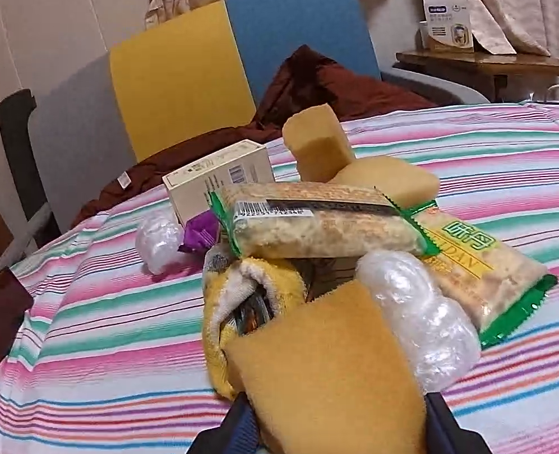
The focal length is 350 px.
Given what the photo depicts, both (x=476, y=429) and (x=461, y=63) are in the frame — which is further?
(x=461, y=63)

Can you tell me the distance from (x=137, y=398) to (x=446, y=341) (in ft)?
0.53

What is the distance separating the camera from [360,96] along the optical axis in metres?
0.71

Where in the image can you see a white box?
(220, 178)

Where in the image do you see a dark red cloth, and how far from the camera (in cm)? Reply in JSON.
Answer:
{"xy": [323, 83], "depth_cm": 73.0}

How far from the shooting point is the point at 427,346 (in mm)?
121

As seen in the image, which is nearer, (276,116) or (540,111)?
(540,111)

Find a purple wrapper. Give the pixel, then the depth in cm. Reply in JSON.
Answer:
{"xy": [200, 237], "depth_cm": 24.3}

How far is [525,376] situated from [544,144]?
31.0 cm

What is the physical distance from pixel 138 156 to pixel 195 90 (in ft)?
0.81

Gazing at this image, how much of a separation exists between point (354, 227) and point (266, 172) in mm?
182

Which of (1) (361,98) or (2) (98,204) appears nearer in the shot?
(1) (361,98)

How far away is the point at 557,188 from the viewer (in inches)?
8.66

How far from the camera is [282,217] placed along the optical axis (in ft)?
0.49

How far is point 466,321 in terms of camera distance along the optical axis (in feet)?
0.41

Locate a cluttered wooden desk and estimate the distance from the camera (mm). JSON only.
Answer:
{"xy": [541, 64], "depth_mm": 714}

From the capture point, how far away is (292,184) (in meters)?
0.18

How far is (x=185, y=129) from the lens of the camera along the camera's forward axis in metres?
0.94

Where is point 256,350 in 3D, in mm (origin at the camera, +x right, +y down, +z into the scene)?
(-8, 41, 111)

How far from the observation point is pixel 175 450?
0.13m

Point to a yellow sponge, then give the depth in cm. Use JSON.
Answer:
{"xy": [335, 397], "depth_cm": 9.8}

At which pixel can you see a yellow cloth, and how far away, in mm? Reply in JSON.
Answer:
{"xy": [256, 285], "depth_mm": 140}

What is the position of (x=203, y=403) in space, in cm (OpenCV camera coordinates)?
(-4.0, 8.3, 14.9)
